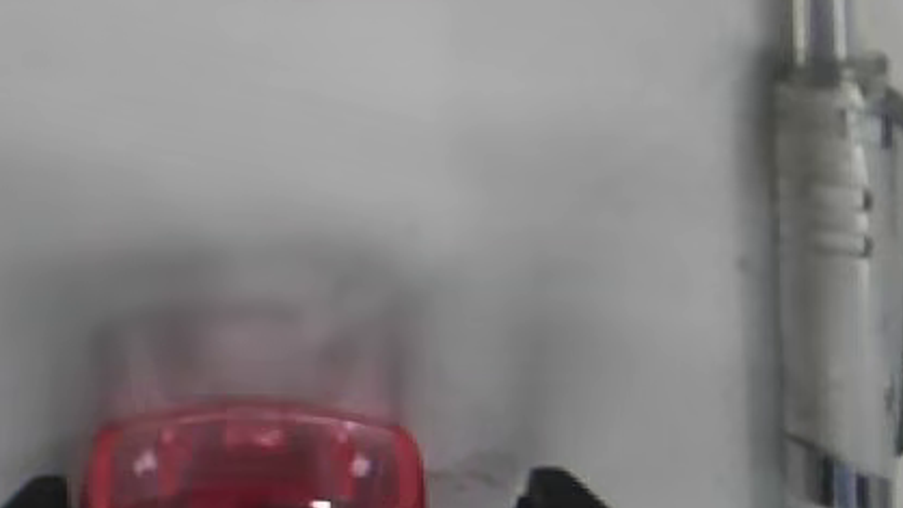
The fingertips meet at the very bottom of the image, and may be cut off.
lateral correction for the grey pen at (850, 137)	right
